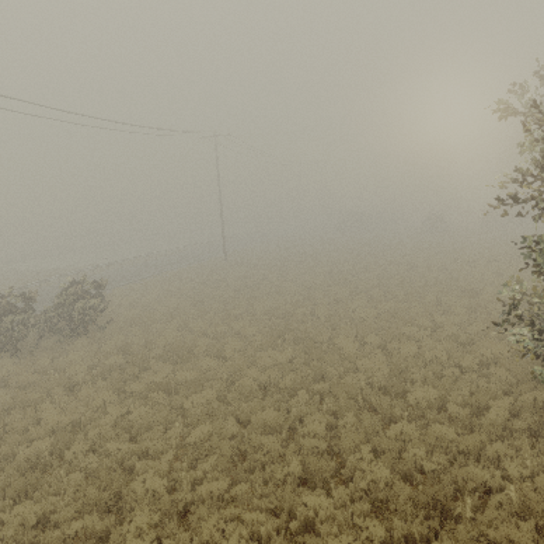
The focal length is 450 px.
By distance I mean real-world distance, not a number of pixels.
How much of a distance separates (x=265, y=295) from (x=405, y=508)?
1884 centimetres

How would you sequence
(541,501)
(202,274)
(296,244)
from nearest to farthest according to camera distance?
1. (541,501)
2. (202,274)
3. (296,244)

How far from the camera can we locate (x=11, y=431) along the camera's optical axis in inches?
488

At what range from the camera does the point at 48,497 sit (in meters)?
9.70

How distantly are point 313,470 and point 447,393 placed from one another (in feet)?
15.0

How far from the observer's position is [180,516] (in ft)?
29.5

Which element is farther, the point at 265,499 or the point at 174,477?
the point at 174,477

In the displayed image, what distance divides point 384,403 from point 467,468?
9.49 ft

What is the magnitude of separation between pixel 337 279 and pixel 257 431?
737 inches

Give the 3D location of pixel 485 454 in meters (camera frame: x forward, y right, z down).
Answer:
(8.97, 4.34, 3.66)

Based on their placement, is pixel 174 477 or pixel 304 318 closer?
pixel 174 477

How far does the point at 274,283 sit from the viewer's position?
1150 inches

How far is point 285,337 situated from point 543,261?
38.2 feet

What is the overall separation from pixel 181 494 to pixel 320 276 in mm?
21221

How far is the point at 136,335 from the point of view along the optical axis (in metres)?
21.0

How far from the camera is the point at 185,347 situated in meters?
17.2

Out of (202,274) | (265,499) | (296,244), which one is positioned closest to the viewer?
(265,499)

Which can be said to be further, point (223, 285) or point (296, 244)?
point (296, 244)

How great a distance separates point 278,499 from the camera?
8.40 metres

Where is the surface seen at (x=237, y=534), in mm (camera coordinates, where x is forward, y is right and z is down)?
(7303, -447, 3907)
